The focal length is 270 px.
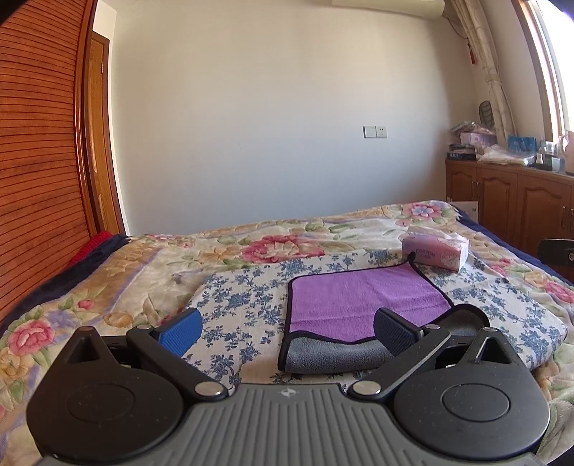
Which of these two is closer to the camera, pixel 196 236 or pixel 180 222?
pixel 196 236

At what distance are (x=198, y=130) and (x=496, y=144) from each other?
6.939ft

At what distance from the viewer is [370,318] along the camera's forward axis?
1.342 feet

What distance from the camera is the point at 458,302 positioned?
411 millimetres

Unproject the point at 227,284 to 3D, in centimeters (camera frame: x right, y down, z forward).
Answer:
(-14.4, 8.3, 60.8)

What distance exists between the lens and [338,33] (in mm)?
1431

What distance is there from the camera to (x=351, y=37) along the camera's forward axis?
1.443 m

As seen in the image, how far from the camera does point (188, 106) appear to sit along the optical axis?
158.3 centimetres

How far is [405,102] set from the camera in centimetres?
161.5

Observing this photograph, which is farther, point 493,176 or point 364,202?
point 364,202

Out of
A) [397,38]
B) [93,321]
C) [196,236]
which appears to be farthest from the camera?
[397,38]

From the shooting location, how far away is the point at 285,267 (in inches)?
26.48

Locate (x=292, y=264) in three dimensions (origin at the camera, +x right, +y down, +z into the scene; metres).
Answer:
(0.007, 0.040, 0.681)

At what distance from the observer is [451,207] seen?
3.400 ft

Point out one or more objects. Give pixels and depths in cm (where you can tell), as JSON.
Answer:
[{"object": "pink tissue box", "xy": [436, 251], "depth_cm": 55.0}, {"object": "blue-flowered cloth", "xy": [244, 301], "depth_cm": 52.2}, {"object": "floral bedspread", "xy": [144, 262], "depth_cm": 76.5}, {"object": "purple towel", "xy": [362, 301], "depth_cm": 46.2}, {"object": "slatted wardrobe", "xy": [36, 179]}]

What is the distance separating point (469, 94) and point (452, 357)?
7.972ft

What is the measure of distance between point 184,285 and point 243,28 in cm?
182.0

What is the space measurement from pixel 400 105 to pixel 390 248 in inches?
58.51
